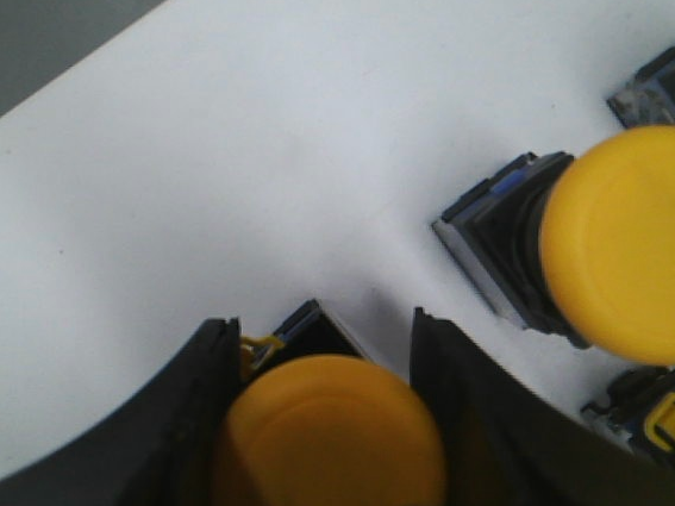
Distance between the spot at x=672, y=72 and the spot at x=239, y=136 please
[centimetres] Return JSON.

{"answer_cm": 10.9}

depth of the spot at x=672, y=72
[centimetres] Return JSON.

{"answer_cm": 13.9}

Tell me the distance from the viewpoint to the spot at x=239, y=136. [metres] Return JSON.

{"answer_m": 0.162}

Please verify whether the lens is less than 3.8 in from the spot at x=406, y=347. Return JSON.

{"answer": false}

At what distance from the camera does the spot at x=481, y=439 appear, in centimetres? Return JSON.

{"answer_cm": 8.5}

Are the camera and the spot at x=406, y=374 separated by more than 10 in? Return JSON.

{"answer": false}

